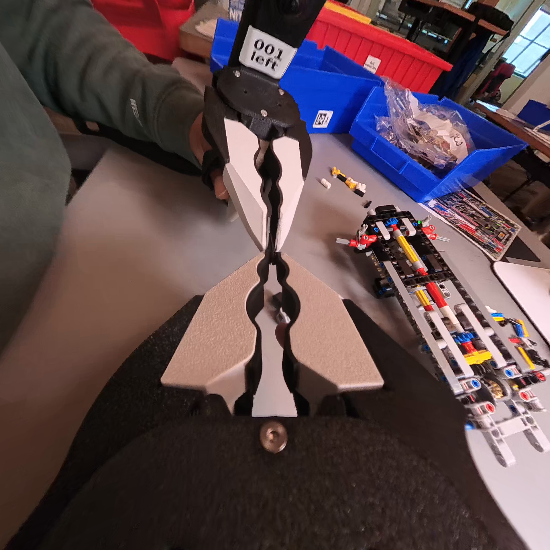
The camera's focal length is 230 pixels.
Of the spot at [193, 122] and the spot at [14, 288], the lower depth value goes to the spot at [14, 288].
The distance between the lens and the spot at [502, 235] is 427 mm.
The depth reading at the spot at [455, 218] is 419 mm.
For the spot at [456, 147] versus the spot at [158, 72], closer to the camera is the spot at [158, 72].
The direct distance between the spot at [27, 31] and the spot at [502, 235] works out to 718 mm.
